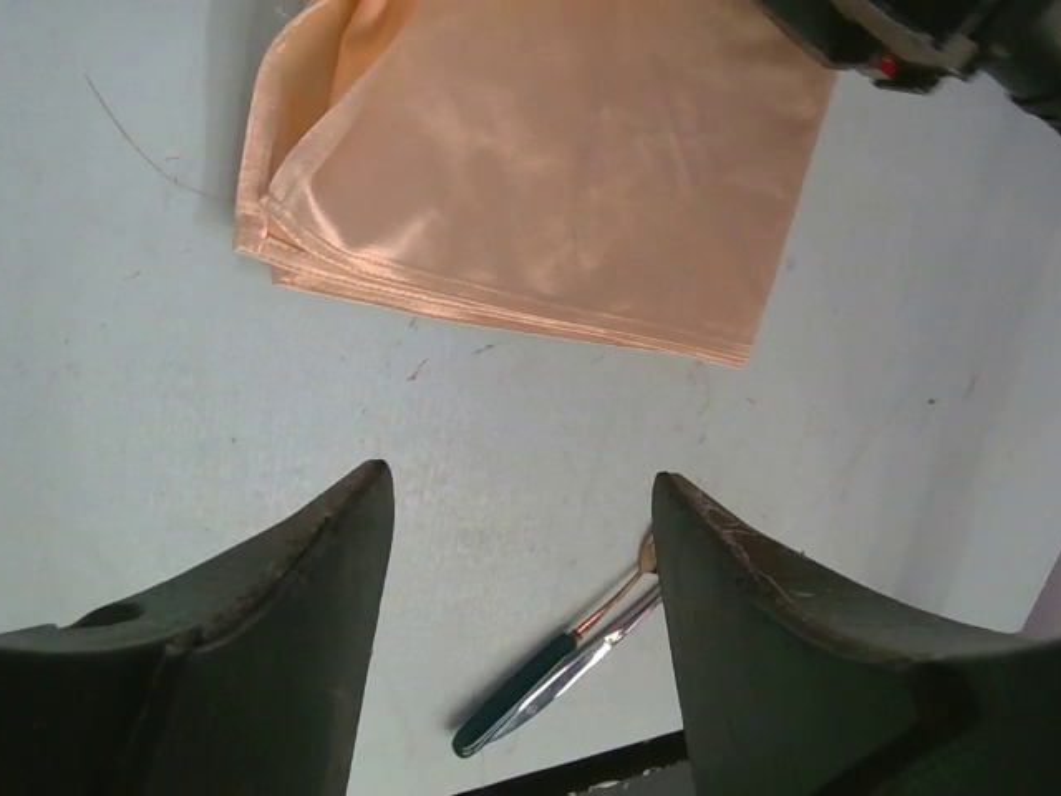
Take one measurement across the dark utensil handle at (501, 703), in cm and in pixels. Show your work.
Real size ~ 8.5 cm
Endpoints: (455, 752), (569, 634)
Size in pixels = sqrt((569 - 455)**2 + (752 - 634)**2) = 164 px
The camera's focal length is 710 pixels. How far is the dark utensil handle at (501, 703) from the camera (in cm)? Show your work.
Distance = focal length * real size / size in pixels = 710 * 8.5 / 164 = 36.8 cm
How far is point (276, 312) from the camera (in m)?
0.253
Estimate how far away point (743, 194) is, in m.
0.340
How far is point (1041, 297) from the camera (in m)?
0.522
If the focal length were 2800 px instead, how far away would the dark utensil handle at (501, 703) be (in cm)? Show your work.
Distance = focal length * real size / size in pixels = 2800 * 8.5 / 164 = 145.1 cm
